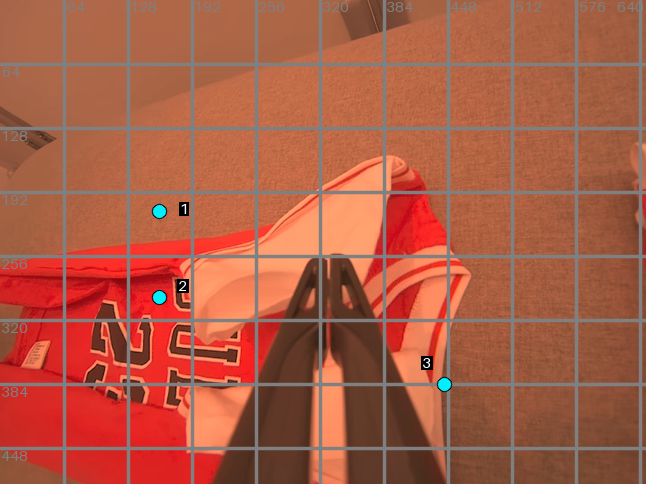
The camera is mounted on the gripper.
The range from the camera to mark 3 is 16.8 cm.
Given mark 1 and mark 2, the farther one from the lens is mark 1.
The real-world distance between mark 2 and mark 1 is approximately 8.8 cm.
